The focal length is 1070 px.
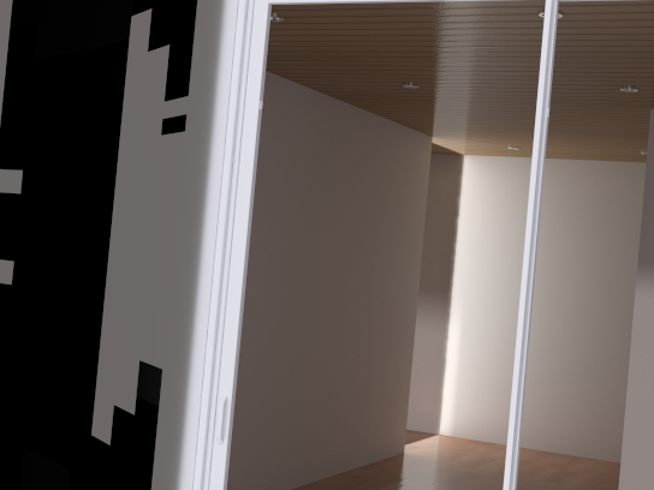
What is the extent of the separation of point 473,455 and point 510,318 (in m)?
1.43

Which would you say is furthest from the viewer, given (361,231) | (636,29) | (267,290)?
(361,231)

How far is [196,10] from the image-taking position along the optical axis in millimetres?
3945

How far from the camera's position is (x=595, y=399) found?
9.51 m

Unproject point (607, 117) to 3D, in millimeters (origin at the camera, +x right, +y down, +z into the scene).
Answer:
(1881, -859, 7047)

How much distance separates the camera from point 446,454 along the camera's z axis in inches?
359

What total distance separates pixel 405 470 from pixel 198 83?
5064mm

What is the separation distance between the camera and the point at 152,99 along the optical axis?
4.01 meters

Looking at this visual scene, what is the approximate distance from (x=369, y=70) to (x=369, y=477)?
3218 millimetres

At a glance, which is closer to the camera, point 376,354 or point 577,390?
point 376,354

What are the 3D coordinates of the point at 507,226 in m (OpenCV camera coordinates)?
(1.71, -0.18, 9.97)

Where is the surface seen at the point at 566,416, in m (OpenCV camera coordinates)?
(2.19, 1.56, 9.62)

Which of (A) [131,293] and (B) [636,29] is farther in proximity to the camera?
(B) [636,29]

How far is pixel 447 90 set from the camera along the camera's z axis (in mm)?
6633

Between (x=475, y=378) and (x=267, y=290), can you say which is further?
(x=475, y=378)

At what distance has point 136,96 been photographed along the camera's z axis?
13.3ft

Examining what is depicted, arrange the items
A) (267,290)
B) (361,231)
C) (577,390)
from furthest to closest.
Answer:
1. (577,390)
2. (361,231)
3. (267,290)

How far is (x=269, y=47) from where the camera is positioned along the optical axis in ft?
19.1

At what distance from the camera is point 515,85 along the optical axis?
6.23 m

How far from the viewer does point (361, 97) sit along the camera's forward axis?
23.9 ft

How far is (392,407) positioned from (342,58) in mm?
3714

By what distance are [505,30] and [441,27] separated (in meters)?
0.29

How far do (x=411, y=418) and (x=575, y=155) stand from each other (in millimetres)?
2992
